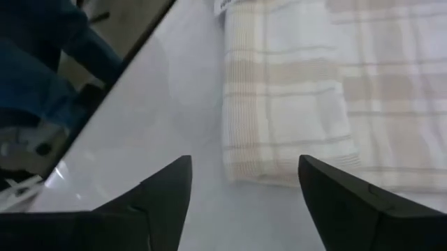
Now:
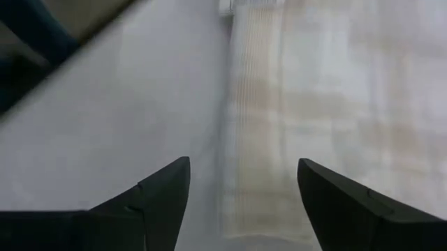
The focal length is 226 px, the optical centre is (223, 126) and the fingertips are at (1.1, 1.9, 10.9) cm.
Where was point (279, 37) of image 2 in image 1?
[262, 21]
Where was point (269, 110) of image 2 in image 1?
[257, 83]
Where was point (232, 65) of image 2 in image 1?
[226, 54]
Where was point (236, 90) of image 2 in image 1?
[228, 72]
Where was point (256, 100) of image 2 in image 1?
[245, 77]
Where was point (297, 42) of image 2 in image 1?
[280, 22]
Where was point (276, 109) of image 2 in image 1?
[262, 82]
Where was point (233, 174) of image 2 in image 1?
[227, 136]
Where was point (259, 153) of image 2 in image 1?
[249, 118]
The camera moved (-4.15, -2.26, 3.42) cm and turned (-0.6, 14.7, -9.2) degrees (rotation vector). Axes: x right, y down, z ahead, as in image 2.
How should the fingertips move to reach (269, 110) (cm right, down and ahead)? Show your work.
Same point in image 1: (257, 83)
Lens distortion: small
With the camera's turn undone = (257, 83) rotated by (0.6, -14.7, 9.2) degrees = (206, 82)
Parallax in x = 206 − 269 = -63 px
Pixels from centre = 206 − 223 = -17 px
Depth = (focal length × move right − pixels from centre × move ahead) ÷ parallax = (226 × (-4.15) − (-17) × 3.42) ÷ (-63) = (-937.9 − (-58.14)) ÷ (-63) = -879.76 ÷ (-63) = 14.0 cm
Right of the camera = (x − centre x) × depth ÷ focal length = (269 − 223) × 14.0 ÷ 226 = 2.8 cm
Down from the camera = (y − centre y) × depth ÷ focal length = (110 − 126) × 14.0 ÷ 226 = -1.0 cm
From the fingertips = (right, down, depth) − fingertips = (2.8, -1.0, 14.0) − (1.1, 1.9, 10.9) = (1.7, -2.9, 3.1) cm
Between the fingers? no
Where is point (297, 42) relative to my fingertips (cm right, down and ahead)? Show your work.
Same point in image 1: (280, 22)
Lens distortion: small
With the camera's turn undone = (280, 22) rotated by (0.6, -14.7, 9.2) degrees = (237, 29)
Parallax in x = 237 − 297 = -60 px
Pixels from centre = 237 − 223 = 14 px
Depth = (focal length × move right − pixels from centre × move ahead) ÷ parallax = (226 × (-4.15) − 14 × 3.42) ÷ (-60) = (-937.9 − 47.88) ÷ (-60) = -985.78 ÷ (-60) = 16.4 cm
Right of the camera = (x − centre x) × depth ÷ focal length = (297 − 223) × 16.4 ÷ 226 = 5.4 cm
Down from the camera = (y − centre y) × depth ÷ focal length = (42 − 126) × 16.4 ÷ 226 = -6.1 cm
From the fingertips = (right, down, depth) − fingertips = (5.4, -6.1, 16.4) − (1.1, 1.9, 10.9) = (4.3, -8.0, 5.5) cm
Between the fingers? no
